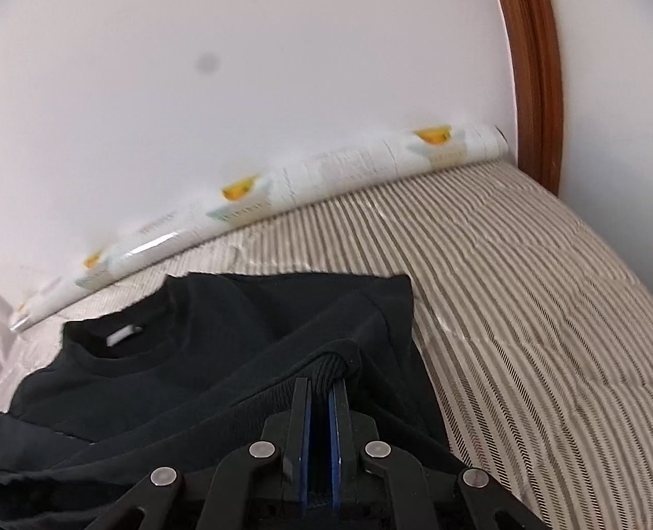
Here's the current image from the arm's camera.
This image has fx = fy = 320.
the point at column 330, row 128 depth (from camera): 370 millimetres
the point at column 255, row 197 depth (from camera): 362 millimetres
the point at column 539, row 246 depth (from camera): 240 millimetres
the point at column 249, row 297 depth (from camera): 251 millimetres
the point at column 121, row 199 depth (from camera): 365 millimetres
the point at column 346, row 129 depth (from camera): 372 millimetres
